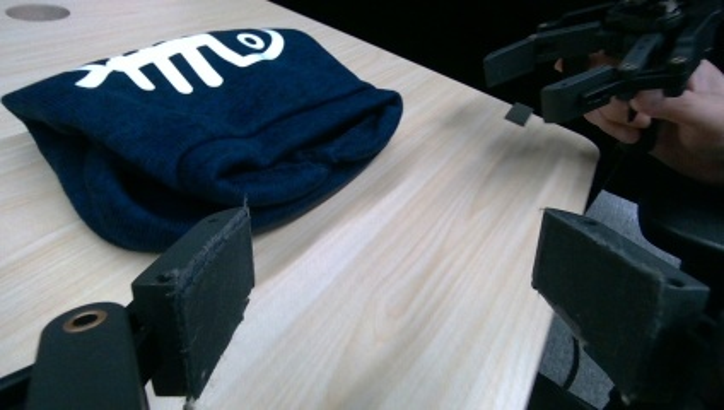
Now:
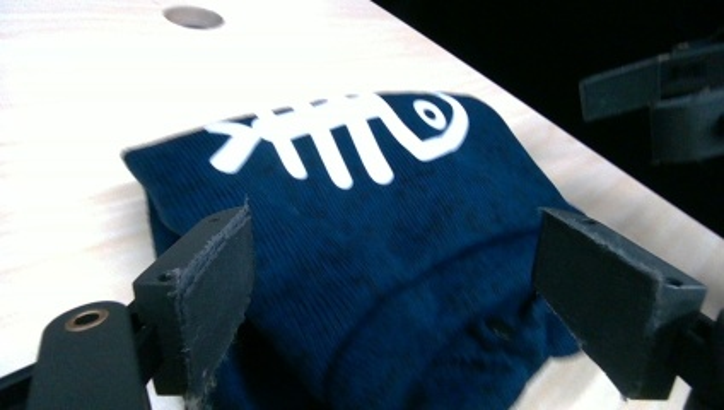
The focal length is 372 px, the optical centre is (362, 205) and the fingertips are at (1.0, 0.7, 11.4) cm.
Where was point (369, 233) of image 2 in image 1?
[211, 116]
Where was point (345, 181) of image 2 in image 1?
[187, 89]
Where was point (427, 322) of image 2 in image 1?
[253, 151]
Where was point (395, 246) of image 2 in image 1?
[231, 121]
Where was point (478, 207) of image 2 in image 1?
[288, 89]
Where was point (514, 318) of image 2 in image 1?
[318, 145]
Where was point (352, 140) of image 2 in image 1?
[187, 62]
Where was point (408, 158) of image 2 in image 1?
[232, 67]
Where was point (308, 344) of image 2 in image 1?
[162, 158]
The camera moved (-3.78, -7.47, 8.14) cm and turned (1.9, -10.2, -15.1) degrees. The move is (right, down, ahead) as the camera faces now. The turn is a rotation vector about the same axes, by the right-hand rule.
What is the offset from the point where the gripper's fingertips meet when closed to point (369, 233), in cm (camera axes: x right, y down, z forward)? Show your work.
Match in image 1: (211, 116)
Lens distortion: small
Corrected for the turn = (211, 116) rotated by (-1.9, 10.2, 15.1) degrees = (309, 107)
Shift in y = 107 - 233 = -126 px
Pixels from centre = 107 - 205 = -98 px
Depth = (focal length * move down - pixels from centre * move ahead) / shift = (372 * (-7.47) - (-98) * 8.14) / (-126) = (-2778.84 - (-797.72)) / (-126) = -1981.12 / (-126) = 15.7 cm
Right of the camera = (x - centre x) * depth / focal length = (369 - 362) * 15.7 / 372 = 0.3 cm
Down from the camera = (y - centre y) * depth / focal length = (233 - 205) * 15.7 / 372 = 1.2 cm
Offset = (right, down, depth) - fingertips = (0.3, 1.2, 15.7) - (1.0, 0.7, 11.4) = (-0.7, 0.5, 4.3) cm
Between the fingers? no
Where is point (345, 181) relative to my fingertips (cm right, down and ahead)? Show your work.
Match in image 1: (187, 89)
Lens distortion: small
Corrected for the turn = (187, 89) rotated by (-1.9, 10.2, 15.1) degrees = (294, 78)
Shift in y = 78 - 181 = -103 px
Pixels from centre = 78 - 205 = -127 px
Depth = (focal length * move down - pixels from centre * move ahead) / shift = (372 * (-7.47) - (-127) * 8.14) / (-103) = (-2778.84 - (-1033.78)) / (-103) = -1745.06 / (-103) = 16.9 cm
Right of the camera = (x - centre x) * depth / focal length = (345 - 362) * 16.9 / 372 = -0.8 cm
Down from the camera = (y - centre y) * depth / focal length = (181 - 205) * 16.9 / 372 = -1.1 cm
Offset = (right, down, depth) - fingertips = (-0.8, -1.1, 16.9) - (1.0, 0.7, 11.4) = (-1.8, -1.8, 5.5) cm
Between the fingers? no
